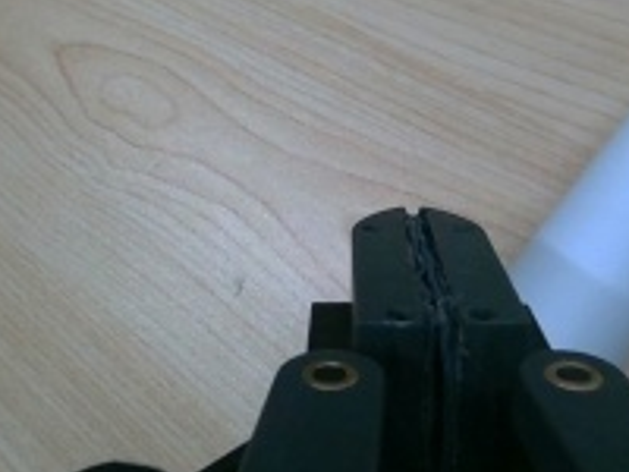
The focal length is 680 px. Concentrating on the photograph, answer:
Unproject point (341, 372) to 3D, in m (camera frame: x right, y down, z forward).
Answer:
(0.003, 0.015, 0.074)

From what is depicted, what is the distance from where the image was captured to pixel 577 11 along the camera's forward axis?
0.160 m

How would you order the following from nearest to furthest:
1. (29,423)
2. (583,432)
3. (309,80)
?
(583,432) → (29,423) → (309,80)

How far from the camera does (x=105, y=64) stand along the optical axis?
17.9 centimetres

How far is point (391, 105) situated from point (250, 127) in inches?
1.32

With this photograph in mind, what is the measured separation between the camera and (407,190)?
0.146 m

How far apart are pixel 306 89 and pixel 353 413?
111 millimetres

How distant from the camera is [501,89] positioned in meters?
0.153

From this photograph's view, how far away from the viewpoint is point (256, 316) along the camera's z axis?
0.455ft

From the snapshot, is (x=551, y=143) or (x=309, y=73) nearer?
(x=551, y=143)

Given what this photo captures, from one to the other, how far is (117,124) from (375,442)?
0.128m

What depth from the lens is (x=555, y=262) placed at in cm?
10.6

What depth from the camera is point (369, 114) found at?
0.514 feet

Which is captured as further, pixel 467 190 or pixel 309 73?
pixel 309 73

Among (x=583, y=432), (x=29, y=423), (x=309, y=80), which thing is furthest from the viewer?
(x=309, y=80)

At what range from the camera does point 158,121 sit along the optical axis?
16.7 cm

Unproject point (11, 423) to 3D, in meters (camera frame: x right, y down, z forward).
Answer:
(-0.059, 0.037, 0.138)

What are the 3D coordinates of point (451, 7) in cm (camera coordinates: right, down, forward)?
(3.4, -5.7, 16.7)

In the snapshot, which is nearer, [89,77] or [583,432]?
[583,432]

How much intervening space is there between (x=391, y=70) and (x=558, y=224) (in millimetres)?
65

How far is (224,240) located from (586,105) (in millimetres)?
85

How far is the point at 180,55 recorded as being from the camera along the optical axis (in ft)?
0.576
